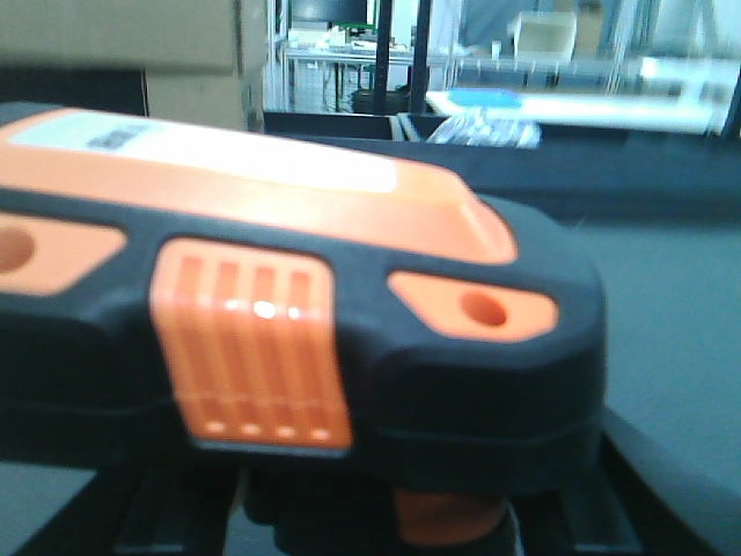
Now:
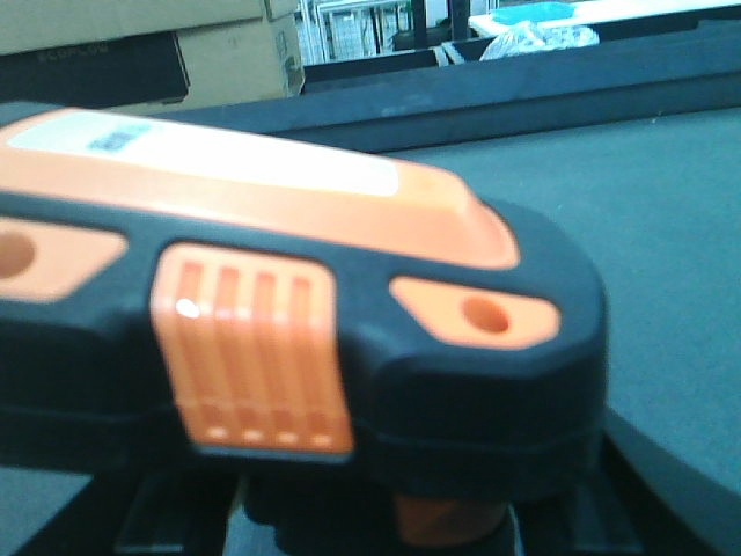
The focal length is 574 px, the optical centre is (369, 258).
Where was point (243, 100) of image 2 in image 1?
hidden
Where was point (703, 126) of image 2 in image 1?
[621, 235]
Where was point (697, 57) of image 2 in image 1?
[622, 172]
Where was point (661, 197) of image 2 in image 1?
hidden
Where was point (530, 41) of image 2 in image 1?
[479, 126]
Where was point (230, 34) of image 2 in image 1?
[199, 83]
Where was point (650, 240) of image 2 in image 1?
hidden
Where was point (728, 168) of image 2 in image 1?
[638, 279]
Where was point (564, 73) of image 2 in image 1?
[505, 169]
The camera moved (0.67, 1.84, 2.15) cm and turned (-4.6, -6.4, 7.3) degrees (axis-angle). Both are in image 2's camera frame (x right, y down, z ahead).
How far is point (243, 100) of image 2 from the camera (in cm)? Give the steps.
In image 1: hidden, so can't triangulate
Depth by eye ≈ 72.3 cm
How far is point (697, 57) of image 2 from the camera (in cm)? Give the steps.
In image 1: (622, 172)
Lens distortion: small
With the camera's turn undone = (622, 172) rotated by (4.6, 6.4, -7.3) degrees = (691, 79)
Disparity in y = 79 - 57 = 22 px
Pixels from centre = 79 - 258 = -179 px
Depth = (focal length · move down - pixels from centre · move ahead) / disparity = (574 · 1.84 - (-179) · 2.15) / 22 = (1056.16 - (-384.85)) / 22 = 1441.01 / 22 = 65.5 cm
